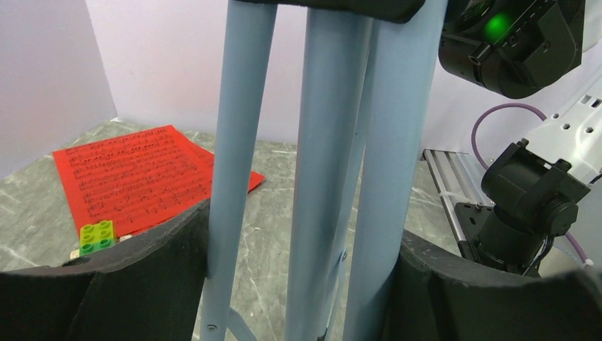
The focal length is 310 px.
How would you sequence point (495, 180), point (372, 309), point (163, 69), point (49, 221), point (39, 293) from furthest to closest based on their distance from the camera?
point (163, 69) > point (49, 221) > point (495, 180) > point (372, 309) > point (39, 293)

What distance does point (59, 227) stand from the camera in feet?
1.328

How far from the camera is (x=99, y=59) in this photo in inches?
25.21

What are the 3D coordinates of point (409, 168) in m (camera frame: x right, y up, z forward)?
(0.029, 0.001, 0.080)

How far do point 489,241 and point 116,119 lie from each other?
0.778 metres

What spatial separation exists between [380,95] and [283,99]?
22.48 inches

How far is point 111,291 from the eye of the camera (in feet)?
0.223

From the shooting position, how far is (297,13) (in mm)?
539

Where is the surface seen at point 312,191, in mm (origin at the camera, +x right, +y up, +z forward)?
(4, -6, 103)

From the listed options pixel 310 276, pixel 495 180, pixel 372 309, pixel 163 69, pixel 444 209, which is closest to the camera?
pixel 372 309

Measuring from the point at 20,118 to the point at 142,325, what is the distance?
604 millimetres

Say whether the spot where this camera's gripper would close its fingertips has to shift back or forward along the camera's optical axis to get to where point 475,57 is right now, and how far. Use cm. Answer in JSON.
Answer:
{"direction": "forward", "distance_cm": 5.9}

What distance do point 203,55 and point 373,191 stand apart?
614mm

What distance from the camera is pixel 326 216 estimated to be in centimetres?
10.6

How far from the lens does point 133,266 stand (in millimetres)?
76

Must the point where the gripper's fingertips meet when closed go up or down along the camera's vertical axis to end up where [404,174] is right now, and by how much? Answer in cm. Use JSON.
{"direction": "up", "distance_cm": 1.7}

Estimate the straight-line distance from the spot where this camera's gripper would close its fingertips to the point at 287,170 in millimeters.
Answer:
413

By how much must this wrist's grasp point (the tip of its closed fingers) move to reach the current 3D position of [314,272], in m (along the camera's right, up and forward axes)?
(0.012, -0.020, -0.034)

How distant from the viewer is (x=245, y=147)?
9.8 centimetres

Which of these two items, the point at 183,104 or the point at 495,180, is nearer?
the point at 495,180

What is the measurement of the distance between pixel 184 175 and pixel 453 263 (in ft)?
1.655

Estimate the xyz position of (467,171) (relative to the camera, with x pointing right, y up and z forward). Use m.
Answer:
(0.324, 0.002, 0.590)

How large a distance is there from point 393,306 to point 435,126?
599 millimetres

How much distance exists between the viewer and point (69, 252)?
37.2cm

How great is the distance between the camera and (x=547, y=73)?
0.197 m

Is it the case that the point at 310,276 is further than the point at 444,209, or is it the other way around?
the point at 444,209
